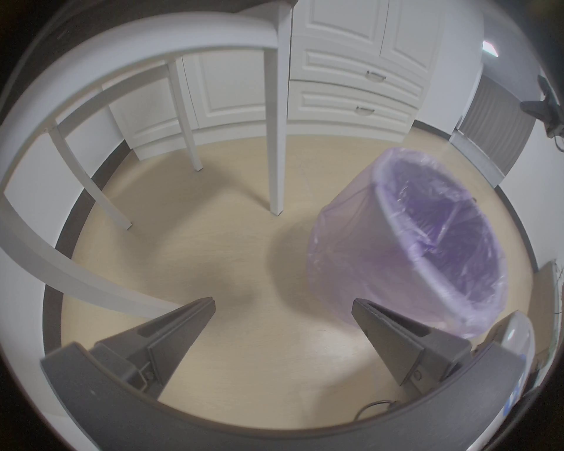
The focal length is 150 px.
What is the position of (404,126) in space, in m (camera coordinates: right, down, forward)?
(0.754, -0.612, 0.661)

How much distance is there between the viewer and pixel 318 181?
0.496 m

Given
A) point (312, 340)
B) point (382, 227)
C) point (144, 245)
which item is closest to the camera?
point (382, 227)

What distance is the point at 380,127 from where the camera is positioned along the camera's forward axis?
0.678m

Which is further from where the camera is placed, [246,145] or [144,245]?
[246,145]

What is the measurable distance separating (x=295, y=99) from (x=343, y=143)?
317mm

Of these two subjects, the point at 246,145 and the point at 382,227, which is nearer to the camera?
the point at 382,227

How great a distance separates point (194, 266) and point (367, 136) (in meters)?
1.024

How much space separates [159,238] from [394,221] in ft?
1.653

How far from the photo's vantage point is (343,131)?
708mm

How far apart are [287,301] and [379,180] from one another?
266 mm

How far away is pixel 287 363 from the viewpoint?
0.221 metres

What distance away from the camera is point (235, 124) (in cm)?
59.9

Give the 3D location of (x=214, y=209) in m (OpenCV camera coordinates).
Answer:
(-0.192, -0.048, 0.418)

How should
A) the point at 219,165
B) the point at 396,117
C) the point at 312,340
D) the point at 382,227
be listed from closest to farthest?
the point at 382,227 → the point at 312,340 → the point at 219,165 → the point at 396,117

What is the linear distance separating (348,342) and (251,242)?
30.5cm

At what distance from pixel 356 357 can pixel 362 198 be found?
0.304m

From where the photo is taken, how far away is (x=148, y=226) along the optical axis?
37.9 centimetres

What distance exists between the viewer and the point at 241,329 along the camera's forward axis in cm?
25.6

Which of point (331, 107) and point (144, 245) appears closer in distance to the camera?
point (144, 245)

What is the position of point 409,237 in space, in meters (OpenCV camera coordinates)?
(0.100, 0.009, 0.098)

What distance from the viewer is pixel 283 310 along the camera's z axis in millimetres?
280

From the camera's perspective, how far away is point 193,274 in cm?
31.1
